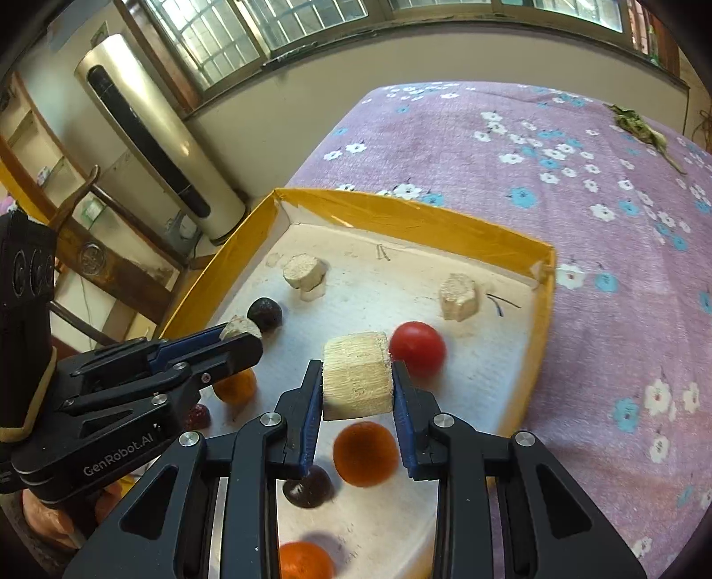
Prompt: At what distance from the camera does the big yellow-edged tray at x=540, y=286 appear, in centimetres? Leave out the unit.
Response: 13.3

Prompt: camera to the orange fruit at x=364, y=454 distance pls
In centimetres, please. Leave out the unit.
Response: 11.3

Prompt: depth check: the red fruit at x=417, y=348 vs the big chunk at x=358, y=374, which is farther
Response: red fruit

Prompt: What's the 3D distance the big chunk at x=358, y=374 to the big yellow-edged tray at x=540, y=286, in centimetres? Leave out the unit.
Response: 11.8

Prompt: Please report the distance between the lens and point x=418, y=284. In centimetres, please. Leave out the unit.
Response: 18.2

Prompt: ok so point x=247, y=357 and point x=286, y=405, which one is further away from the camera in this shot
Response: point x=247, y=357

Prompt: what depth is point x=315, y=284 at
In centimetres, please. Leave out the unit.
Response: 20.4

